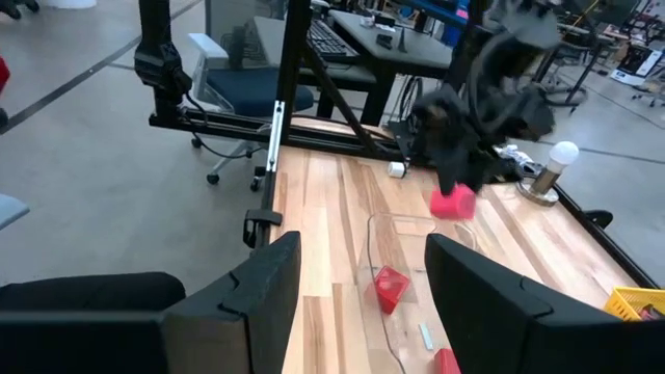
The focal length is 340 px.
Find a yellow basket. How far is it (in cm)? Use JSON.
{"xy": [629, 299], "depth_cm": 56.5}
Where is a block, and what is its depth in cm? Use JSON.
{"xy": [453, 207], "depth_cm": 39.5}
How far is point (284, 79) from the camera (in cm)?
70.2
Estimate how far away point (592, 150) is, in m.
3.873
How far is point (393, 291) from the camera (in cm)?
48.3
